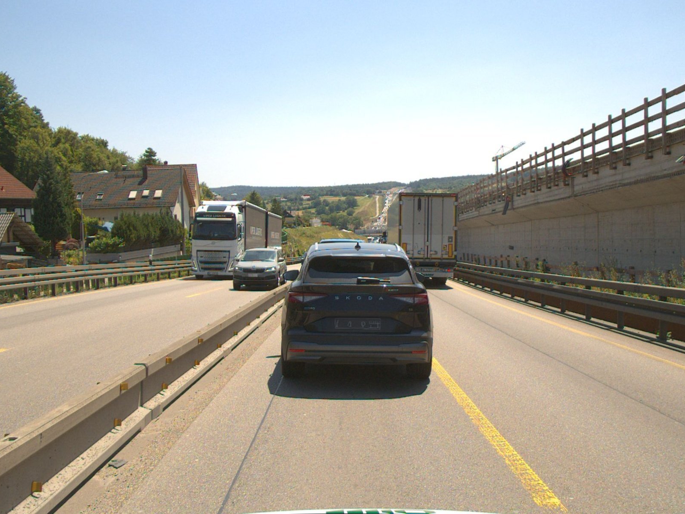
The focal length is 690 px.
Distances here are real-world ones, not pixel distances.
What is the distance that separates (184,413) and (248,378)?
185cm

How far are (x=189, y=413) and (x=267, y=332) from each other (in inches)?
256

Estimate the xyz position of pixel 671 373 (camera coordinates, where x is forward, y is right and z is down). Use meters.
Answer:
(8.98, 4.28, 1.44)

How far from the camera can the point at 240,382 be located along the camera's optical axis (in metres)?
8.12

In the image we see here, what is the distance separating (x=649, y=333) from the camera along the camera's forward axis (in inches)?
531

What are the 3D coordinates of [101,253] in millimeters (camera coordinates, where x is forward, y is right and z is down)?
(56607, -19738, -255)

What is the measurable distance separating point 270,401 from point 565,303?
1567 cm

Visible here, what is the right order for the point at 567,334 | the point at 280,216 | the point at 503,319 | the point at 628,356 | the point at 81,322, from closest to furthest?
the point at 628,356 < the point at 567,334 < the point at 81,322 < the point at 503,319 < the point at 280,216

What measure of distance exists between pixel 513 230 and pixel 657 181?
21.7 metres

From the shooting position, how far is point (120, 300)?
20.7 metres

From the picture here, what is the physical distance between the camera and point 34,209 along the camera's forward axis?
66.6 metres

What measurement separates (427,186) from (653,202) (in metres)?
10.1

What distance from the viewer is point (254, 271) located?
27.8m

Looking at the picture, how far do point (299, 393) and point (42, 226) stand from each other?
5272cm

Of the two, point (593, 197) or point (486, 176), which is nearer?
point (593, 197)

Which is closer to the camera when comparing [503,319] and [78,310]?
[503,319]

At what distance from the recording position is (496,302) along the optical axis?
2156 cm

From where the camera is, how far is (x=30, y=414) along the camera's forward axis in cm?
652

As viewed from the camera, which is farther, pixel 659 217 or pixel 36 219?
pixel 36 219

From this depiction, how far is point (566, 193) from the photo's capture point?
91.7ft

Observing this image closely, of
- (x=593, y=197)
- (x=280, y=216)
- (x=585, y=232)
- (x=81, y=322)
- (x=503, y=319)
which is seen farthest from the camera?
(x=280, y=216)

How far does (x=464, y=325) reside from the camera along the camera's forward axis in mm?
14522

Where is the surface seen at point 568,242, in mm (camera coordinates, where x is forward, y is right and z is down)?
(31143, 10208, -611)
